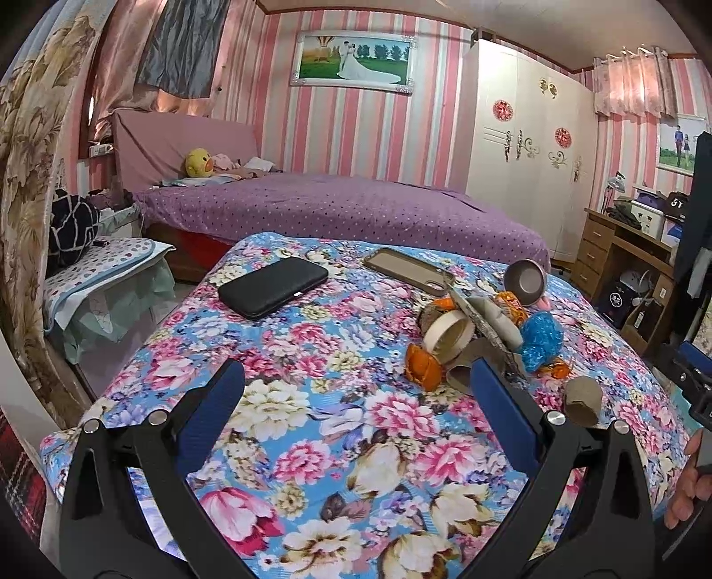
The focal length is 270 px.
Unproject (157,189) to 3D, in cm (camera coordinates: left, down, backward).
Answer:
(108.0, -51.3, -114.9)

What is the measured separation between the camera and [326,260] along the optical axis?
45.6cm

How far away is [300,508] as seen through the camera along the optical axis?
0.126 metres

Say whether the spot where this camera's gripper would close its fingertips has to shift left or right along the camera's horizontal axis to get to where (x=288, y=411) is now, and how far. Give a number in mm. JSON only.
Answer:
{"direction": "left", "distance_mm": 52}

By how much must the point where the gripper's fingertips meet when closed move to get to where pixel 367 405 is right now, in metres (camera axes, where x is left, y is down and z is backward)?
(-0.010, 0.065, -0.080)

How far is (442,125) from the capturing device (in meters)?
2.517

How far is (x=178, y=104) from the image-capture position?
1.304 metres

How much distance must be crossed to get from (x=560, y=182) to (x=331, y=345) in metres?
2.963

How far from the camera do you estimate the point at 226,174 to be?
1.765m

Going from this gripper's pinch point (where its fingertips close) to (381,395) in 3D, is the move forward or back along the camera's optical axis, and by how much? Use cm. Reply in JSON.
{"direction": "forward", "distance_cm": 9.1}

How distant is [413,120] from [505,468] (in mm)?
3068

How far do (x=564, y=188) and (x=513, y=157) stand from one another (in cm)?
70.5

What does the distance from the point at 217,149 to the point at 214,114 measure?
39.8cm

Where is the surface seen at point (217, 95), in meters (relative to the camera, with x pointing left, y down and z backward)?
(1.159, -1.569, -1.686)

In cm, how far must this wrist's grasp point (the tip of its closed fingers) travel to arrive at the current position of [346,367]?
12.8

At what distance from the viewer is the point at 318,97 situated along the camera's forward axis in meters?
2.458

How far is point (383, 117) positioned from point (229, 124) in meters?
1.576

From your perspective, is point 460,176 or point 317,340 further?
point 460,176

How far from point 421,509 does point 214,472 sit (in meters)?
0.139

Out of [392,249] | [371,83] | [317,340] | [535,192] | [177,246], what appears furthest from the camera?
[371,83]

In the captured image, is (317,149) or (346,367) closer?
(346,367)

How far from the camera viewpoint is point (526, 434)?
2.43 inches

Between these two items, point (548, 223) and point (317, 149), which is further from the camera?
point (317, 149)

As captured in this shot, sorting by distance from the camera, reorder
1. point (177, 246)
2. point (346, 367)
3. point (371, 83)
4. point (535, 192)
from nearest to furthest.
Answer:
1. point (346, 367)
2. point (177, 246)
3. point (535, 192)
4. point (371, 83)

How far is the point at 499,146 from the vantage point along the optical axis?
2.033 meters

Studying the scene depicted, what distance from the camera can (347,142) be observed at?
267.5 cm

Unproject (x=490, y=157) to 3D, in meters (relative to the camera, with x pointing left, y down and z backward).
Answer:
(-1.216, -1.139, -2.084)
